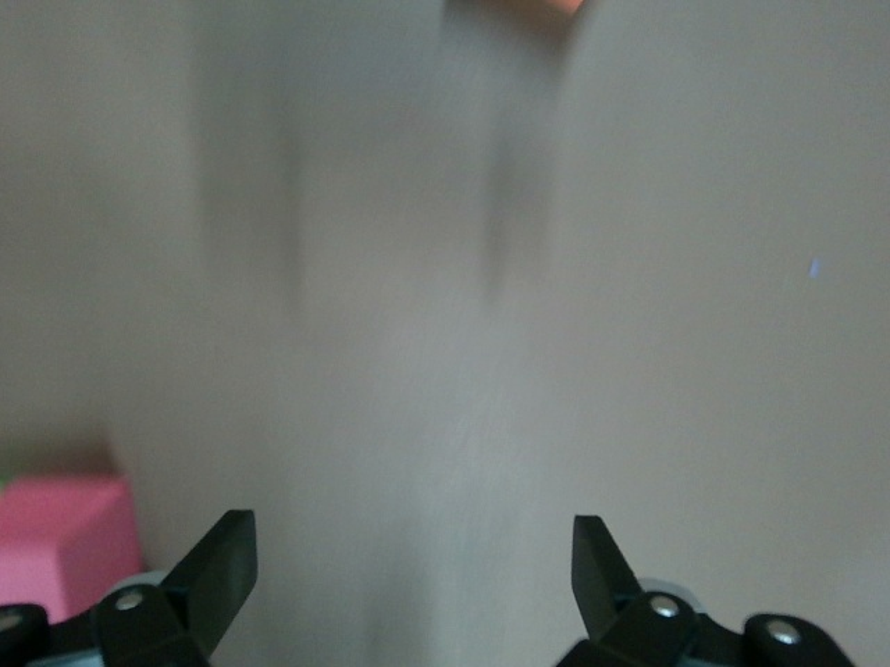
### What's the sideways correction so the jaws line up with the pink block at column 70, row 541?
161 millimetres to the left.

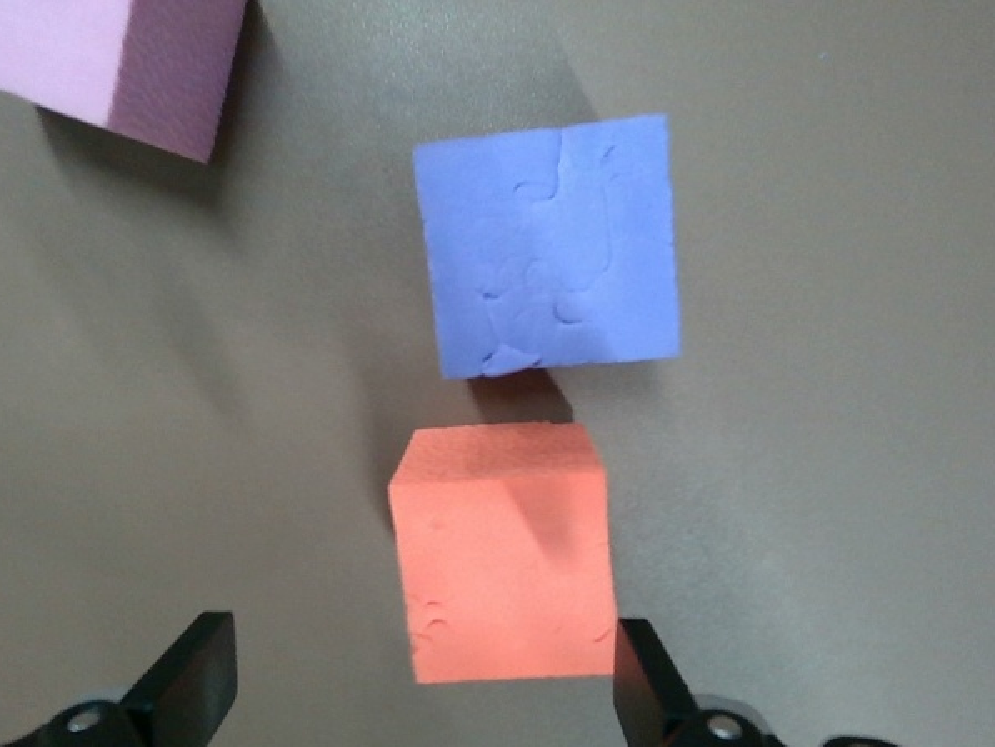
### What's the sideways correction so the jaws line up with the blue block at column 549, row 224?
31 millimetres to the right.

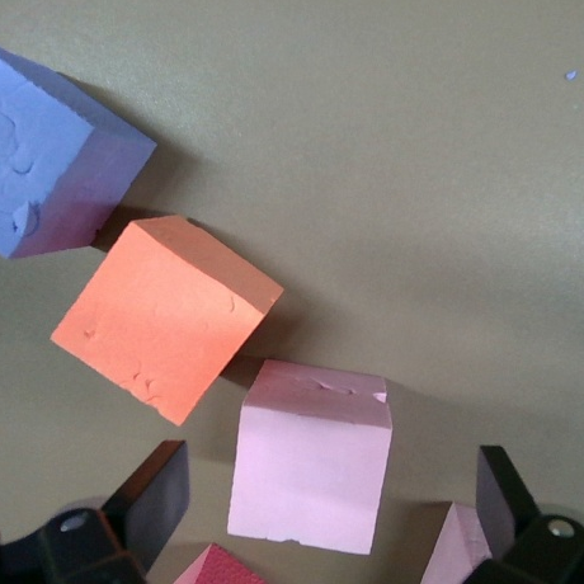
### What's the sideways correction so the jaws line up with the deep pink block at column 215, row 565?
71 millimetres to the left.

